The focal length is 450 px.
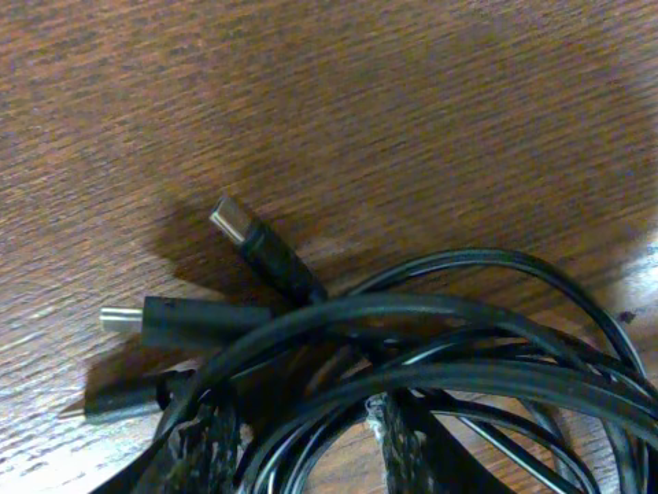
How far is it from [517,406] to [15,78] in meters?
0.127

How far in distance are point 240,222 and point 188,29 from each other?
0.123ft

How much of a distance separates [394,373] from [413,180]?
0.040 meters

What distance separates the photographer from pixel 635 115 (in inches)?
3.93

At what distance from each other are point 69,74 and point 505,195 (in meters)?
0.091

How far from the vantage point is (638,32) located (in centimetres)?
9.6

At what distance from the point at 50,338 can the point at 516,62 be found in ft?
0.366

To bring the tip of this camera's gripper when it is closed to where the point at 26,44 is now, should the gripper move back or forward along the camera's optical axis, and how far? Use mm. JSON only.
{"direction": "back", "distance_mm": 17}

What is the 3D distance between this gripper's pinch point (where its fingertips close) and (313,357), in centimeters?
1.0

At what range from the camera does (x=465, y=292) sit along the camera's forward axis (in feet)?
0.333

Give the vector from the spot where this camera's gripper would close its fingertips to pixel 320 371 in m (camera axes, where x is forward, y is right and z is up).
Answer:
(0.002, 0.001, 0.007)

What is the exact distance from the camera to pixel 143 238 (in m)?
0.088

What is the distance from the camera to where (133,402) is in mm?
93

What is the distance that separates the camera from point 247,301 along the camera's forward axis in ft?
0.308

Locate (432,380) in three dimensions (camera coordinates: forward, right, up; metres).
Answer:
(0.086, 0.020, -0.026)

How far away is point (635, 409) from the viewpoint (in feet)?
0.289

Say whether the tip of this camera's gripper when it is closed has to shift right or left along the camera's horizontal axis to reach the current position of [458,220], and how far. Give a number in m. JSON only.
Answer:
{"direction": "right", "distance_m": 0.031}

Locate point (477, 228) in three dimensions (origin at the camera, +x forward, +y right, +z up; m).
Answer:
(0.099, 0.033, 0.004)

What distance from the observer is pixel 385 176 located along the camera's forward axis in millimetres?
93

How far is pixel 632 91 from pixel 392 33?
5.6 cm

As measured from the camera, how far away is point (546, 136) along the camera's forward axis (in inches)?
3.83

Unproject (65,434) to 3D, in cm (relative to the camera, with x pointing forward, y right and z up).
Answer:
(9.3, -5.7, -4.0)
